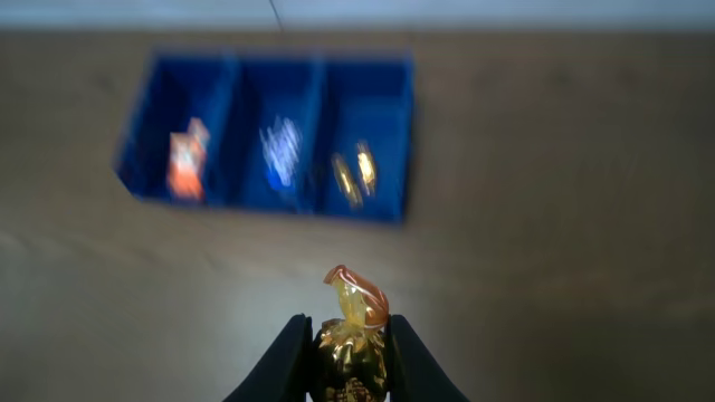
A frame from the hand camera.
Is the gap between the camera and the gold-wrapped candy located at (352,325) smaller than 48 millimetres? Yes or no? No.
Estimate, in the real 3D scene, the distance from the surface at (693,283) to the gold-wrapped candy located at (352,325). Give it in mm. 424 millimetres.
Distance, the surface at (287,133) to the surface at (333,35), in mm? 186 millimetres.
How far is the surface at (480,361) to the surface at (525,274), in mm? 98 millimetres.
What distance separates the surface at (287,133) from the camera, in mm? 411 millimetres.
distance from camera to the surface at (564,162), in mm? 406 millimetres.
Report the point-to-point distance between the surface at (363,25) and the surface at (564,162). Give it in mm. 315 millimetres.
